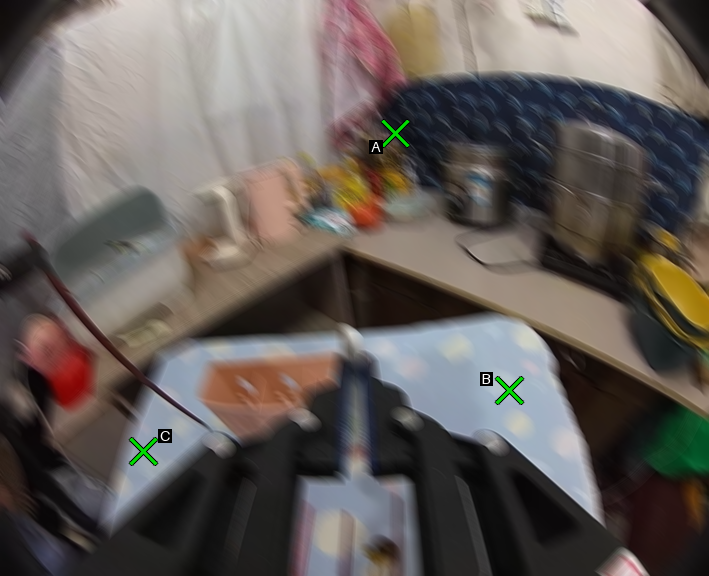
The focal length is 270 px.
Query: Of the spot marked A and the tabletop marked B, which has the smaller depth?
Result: The tabletop marked B.
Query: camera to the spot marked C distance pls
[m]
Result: About 0.321 m.
